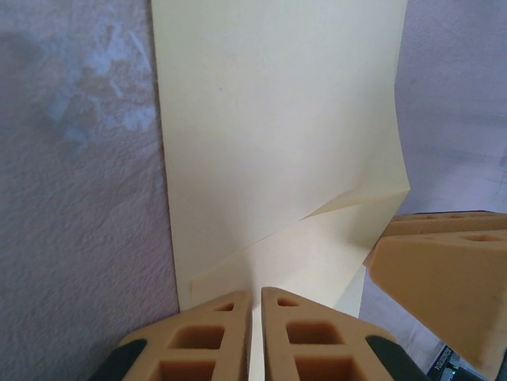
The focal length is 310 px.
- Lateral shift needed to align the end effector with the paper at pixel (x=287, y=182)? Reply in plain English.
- Relative to the jaws, the side-to-side position of the paper at pixel (x=287, y=182) is 1.0 centimetres to the right.
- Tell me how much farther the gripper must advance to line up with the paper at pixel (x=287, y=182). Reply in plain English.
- The forward offset of the paper at pixel (x=287, y=182) from the gripper's fingertips along the approach axis is 1.4 centimetres.
